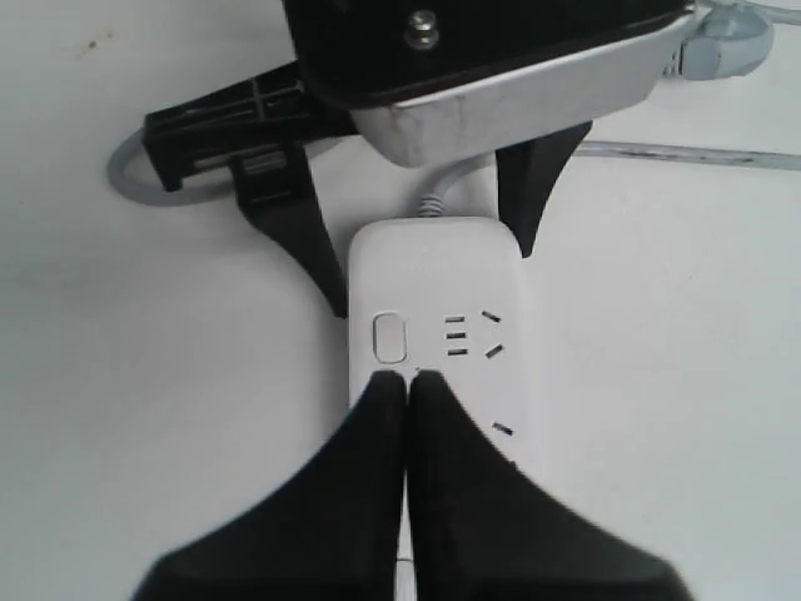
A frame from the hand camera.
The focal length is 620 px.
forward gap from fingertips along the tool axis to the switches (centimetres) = 10.5
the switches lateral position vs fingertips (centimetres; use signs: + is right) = -0.4
